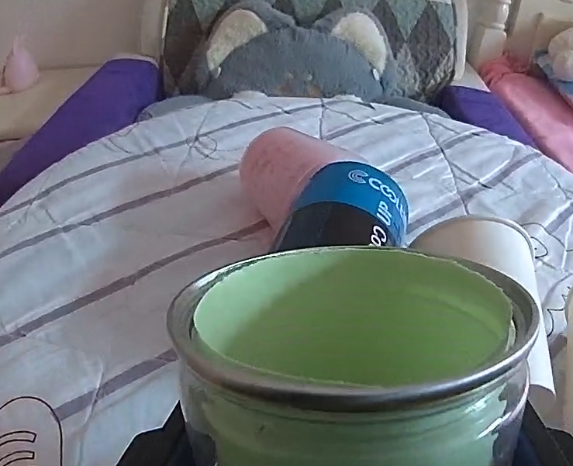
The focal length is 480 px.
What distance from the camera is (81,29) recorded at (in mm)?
1175

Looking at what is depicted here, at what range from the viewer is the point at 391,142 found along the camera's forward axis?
1.363 feet

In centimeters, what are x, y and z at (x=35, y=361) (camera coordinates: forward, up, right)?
(21.3, -6.2, -13.0)

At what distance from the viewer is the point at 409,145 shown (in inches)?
16.39

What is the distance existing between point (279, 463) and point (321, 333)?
0.139 ft

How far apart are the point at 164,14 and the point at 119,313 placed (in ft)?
3.079

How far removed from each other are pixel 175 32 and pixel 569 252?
37.54 inches

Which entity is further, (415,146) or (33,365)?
(415,146)

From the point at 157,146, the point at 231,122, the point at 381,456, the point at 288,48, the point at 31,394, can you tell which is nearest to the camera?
the point at 381,456

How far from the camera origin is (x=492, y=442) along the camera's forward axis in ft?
0.229

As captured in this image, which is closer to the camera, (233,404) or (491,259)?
(233,404)

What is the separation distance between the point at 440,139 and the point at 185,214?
255 mm

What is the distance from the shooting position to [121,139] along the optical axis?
39.7cm

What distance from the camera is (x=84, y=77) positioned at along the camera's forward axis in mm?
1179

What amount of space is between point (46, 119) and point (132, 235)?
0.881 meters

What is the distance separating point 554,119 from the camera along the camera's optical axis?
3.029 feet

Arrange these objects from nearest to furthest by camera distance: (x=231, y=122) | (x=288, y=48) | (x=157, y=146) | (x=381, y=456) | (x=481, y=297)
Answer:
(x=381, y=456) < (x=481, y=297) < (x=157, y=146) < (x=231, y=122) < (x=288, y=48)

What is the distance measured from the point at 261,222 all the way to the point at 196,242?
0.152 ft

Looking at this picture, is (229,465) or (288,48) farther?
(288,48)

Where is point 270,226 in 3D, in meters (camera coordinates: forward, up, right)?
(0.312, 0.005, -0.011)

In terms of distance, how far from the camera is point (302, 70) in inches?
35.34

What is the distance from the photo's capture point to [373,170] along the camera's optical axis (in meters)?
0.260

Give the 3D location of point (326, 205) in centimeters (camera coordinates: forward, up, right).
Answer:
(23.2, 1.3, 1.9)
